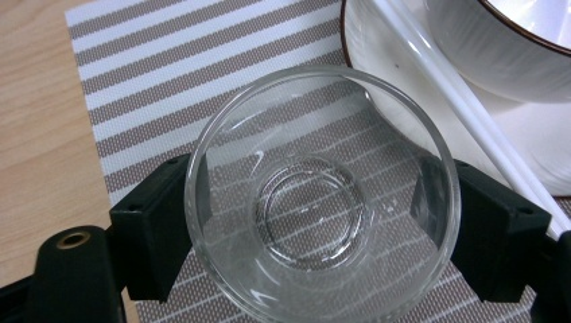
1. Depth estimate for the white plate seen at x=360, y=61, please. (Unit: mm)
The white plate seen at x=360, y=61 sits about 160 mm away.
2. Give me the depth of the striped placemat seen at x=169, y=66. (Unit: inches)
7.3 in from the camera.
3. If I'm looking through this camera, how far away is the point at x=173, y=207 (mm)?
Its depth is about 79 mm.
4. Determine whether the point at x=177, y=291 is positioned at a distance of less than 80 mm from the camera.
No
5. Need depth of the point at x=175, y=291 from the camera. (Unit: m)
Roughly 0.152 m.
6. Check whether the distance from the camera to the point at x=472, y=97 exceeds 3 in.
Yes
